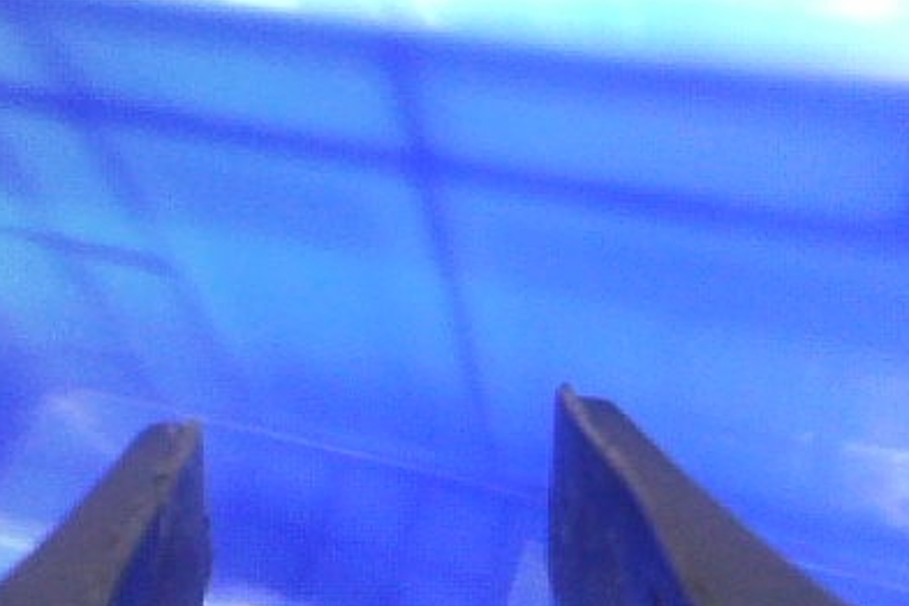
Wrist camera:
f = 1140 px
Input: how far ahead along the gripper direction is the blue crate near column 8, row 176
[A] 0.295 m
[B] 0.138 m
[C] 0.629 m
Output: [B]
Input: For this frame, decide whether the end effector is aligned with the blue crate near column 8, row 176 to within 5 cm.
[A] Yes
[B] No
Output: [B]
